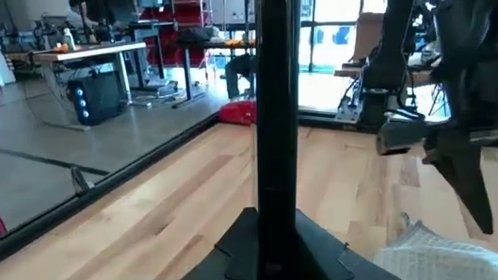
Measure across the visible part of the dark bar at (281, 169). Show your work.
Actual span ≈ 1.0 cm
Edge pixels: (257, 169), (296, 169)
Span in pixels = 296 - 257 = 39 px
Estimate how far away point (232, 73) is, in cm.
344.1
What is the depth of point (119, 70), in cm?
356.6
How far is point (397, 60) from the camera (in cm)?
59.7
